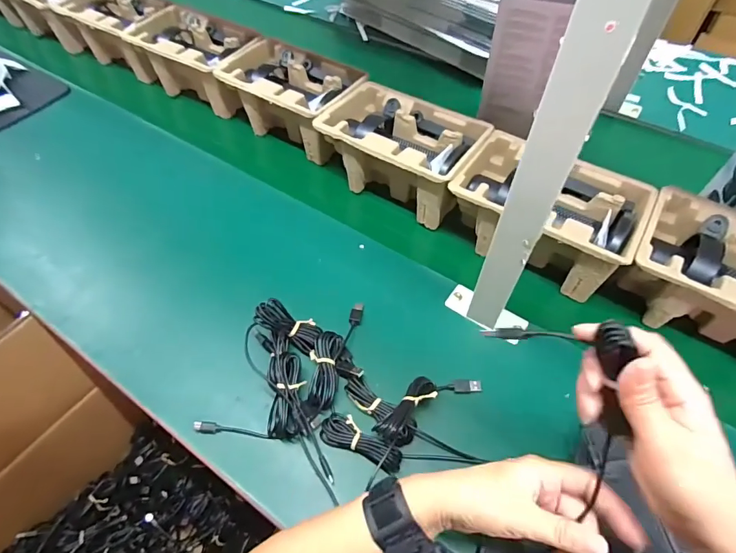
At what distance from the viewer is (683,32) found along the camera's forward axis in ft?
4.345

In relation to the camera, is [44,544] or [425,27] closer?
[44,544]

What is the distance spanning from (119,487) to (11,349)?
1.078ft

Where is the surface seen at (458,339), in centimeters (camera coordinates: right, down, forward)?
(11.1, 7.8, 52.4)

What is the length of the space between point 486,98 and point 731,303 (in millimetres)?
449

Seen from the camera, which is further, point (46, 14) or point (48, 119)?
point (46, 14)

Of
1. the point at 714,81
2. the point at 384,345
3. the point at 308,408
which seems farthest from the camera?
the point at 714,81

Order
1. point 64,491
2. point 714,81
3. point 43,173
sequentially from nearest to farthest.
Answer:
point 43,173
point 64,491
point 714,81

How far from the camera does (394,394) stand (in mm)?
492

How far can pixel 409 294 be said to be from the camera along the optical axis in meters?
0.565

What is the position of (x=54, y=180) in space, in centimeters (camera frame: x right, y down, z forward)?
(-50.1, -15.2, 67.8)

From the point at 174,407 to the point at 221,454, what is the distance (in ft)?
0.250

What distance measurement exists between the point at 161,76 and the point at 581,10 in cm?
79.4

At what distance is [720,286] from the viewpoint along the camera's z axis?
0.451 meters

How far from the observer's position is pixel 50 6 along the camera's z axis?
0.817 metres

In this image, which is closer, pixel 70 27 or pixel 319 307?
pixel 319 307

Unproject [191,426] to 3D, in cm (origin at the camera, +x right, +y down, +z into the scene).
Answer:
(-19.0, 16.2, 45.9)

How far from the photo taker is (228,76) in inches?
27.04

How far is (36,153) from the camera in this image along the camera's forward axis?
0.714 m

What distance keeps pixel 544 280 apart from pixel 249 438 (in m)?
0.437

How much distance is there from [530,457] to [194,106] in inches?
33.07

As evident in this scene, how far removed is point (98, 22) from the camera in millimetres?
780

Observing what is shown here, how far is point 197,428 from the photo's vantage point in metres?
0.457
